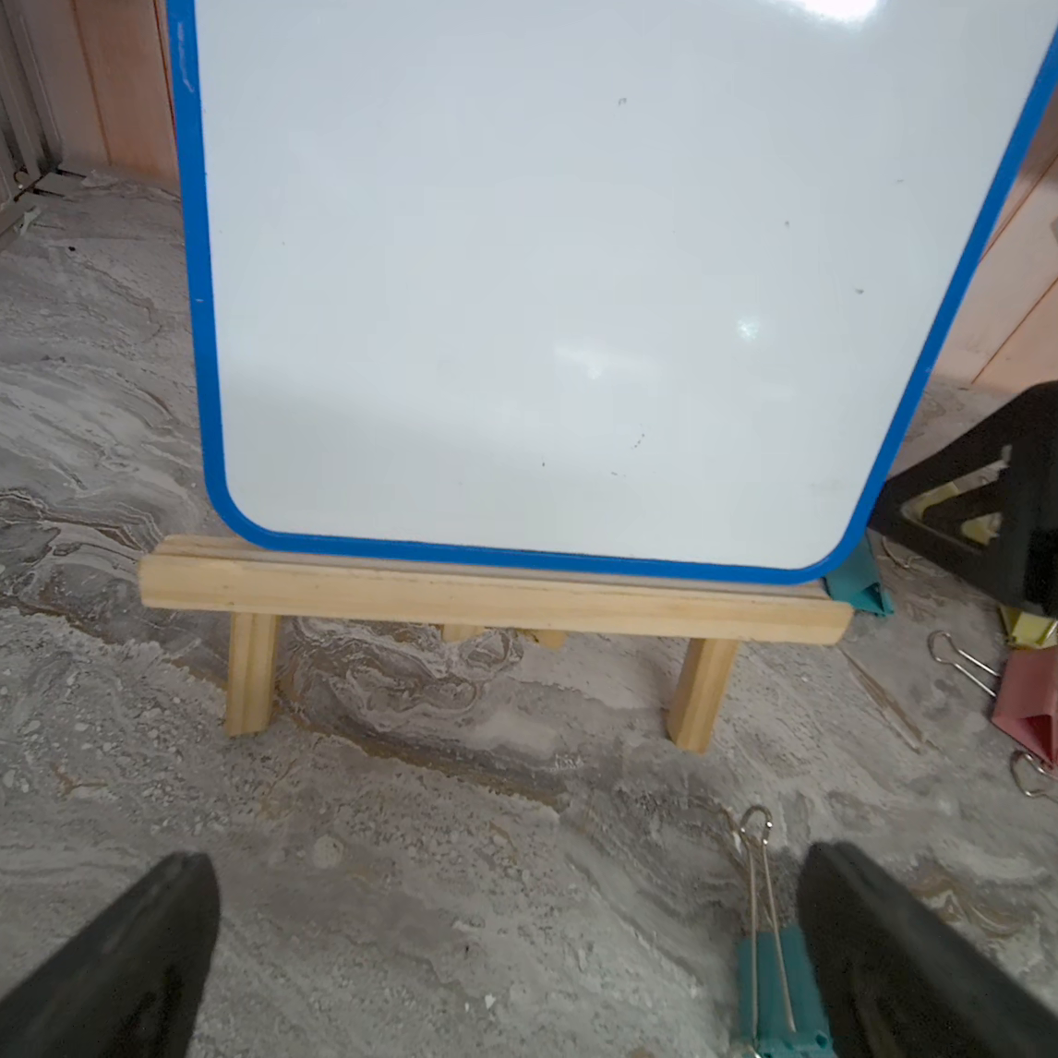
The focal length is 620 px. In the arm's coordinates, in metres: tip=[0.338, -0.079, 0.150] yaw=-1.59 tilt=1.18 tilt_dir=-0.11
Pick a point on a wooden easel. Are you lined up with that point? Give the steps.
Wooden easel: at (481, 596)
Where the gripper would land if lowered straight down: (424, 977)
Error right in the image ≈ 0.002 m
Error up in the image ≈ 0.080 m
Image right, in the arm's axes = (cos(yaw), sin(yaw)) = (cos(-1.59), sin(-1.59)) = (-0.019, -1.000)
Image up, in the arm's axes = (-sin(yaw), cos(yaw)) = (1.000, -0.019)
Move = error right * image right + error up * image up = 0.002 * (-0.019, -1.000) + 0.080 * (1.000, -0.019) = (0.080, -0.004) m
Goal = tip + move = (0.338, -0.079) + (0.080, -0.004) = (0.418, -0.083) m
Length of the move = sqrt(0.080^2 + (-0.004)^2) = 0.080 m
Lined up (within 0.02 m)? 0.080 >= 0.02, so no
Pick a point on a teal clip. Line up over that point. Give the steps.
Teal clip: at (774, 991)
Where the gripper would land if lowered straight down: (424, 977)
Error right in the image ≈ 0.109 m
Error up in the image ≈ -0.004 m
Image right, in the arm's axes = (cos(yaw), sin(yaw)) = (cos(-1.59), sin(-1.59)) = (-0.019, -1.000)
Image up, in the arm's axes = (-sin(yaw), cos(yaw)) = (1.000, -0.019)
Move = error right * image right + error up * image up = 0.109 * (-0.019, -1.000) + (-0.004) * (1.000, -0.019) = (-0.006, -0.109) m
Goal = tip + move = (0.338, -0.079) + (-0.006, -0.109) = (0.332, -0.188) m
Length of the move = sqrt((-0.006)^2 + (-0.109)^2) = 0.109 m
Lined up before the move (within 0.02 m)? 0.109 >= 0.02, so no
